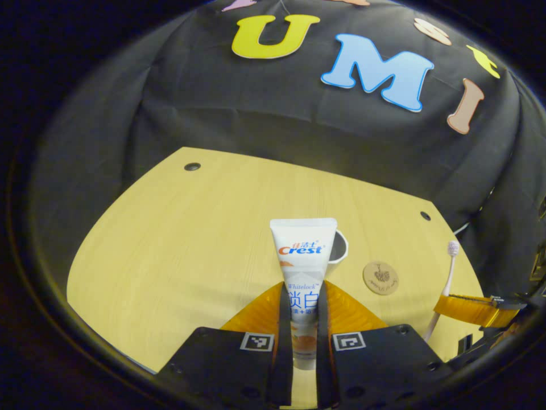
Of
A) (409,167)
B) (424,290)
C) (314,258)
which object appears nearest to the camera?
(314,258)

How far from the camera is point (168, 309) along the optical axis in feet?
0.69

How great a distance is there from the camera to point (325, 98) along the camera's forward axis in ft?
1.68

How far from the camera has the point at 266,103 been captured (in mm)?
557

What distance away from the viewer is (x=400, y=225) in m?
0.47

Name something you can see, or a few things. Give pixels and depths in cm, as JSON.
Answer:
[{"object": "counter", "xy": [167, 250], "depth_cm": 30.4}, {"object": "toothpaste tube", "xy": [302, 256], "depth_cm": 10.5}]

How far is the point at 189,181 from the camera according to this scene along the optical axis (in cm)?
49.6

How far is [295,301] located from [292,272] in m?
0.03

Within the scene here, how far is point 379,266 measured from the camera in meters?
0.33

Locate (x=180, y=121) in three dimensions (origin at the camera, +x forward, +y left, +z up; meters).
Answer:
(0.622, 0.411, 0.396)

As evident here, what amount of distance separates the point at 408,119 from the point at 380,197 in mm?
380

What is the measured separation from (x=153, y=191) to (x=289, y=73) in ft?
1.96

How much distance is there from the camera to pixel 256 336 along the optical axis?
0.222 ft

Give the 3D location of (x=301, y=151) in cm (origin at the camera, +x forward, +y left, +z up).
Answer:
(65.8, -10.1, 23.3)

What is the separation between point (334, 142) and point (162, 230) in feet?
2.06

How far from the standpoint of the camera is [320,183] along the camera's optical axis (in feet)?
1.96

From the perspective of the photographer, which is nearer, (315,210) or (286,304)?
(286,304)

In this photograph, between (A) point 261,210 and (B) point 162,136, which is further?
(B) point 162,136
